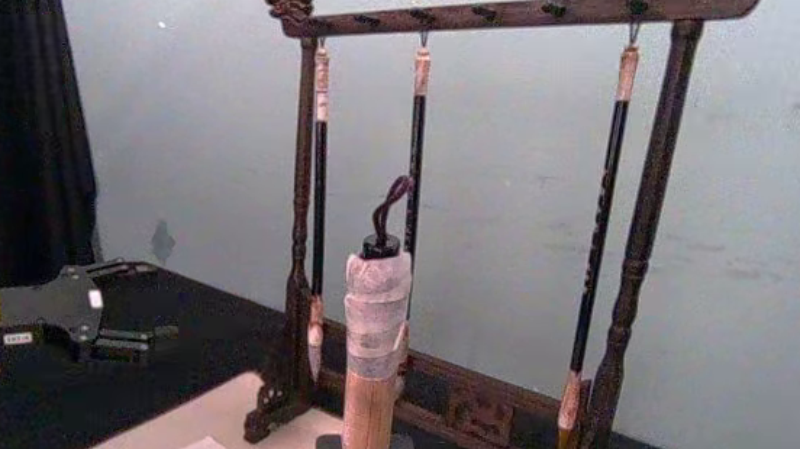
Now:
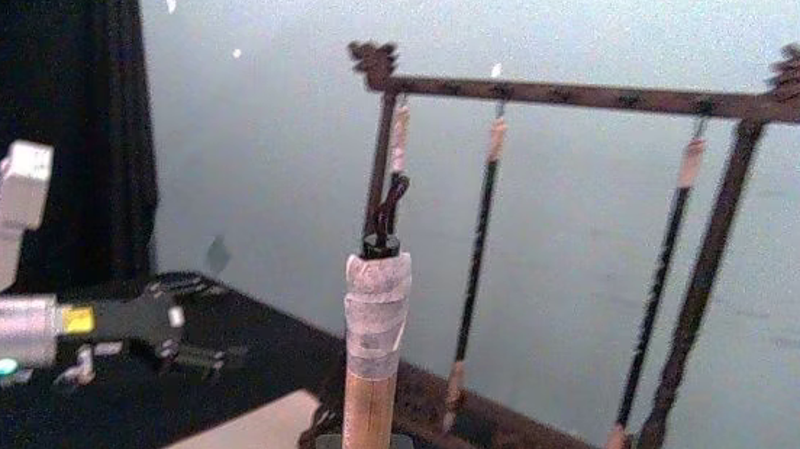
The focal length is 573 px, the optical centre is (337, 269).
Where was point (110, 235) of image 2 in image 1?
[45, 229]
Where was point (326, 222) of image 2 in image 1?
[267, 195]
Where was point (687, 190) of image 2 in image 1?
[627, 104]
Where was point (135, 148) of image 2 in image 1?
[64, 135]
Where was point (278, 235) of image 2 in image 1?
[220, 213]
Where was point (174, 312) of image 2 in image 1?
[93, 295]
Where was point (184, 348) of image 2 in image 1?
[104, 331]
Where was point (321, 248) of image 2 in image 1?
[264, 223]
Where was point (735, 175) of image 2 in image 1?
[675, 84]
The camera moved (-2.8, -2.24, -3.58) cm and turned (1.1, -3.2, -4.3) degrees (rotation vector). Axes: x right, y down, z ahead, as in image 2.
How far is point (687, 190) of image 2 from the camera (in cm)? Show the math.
Match in image 1: (627, 104)
Lens distortion: small
Without the rotation = (627, 104) rotated by (-1.1, 3.2, 4.3) degrees = (678, 135)
Parallax in y = 135 - 190 = -55 px
Pixels from centre = 135 - 269 = -134 px
Depth = (focal length * move down - pixels from centre * move ahead) / parallax = (573 * (-2.24) - (-134) * (-3.58)) / (-55) = (-1283.52 - 479.72) / (-55) = -1763.24 / (-55) = 32.1 cm
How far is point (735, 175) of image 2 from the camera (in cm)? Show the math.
Match in image 1: (675, 84)
Lens distortion: small
Without the rotation = (675, 84) rotated by (-1.1, 3.2, 4.3) degrees = (731, 117)
Parallax in y = 117 - 175 = -58 px
Pixels from centre = 117 - 269 = -152 px
Depth = (focal length * move down - pixels from centre * move ahead) / parallax = (573 * (-2.24) - (-152) * (-3.58)) / (-58) = (-1283.52 - 544.16) / (-58) = -1827.68 / (-58) = 31.5 cm
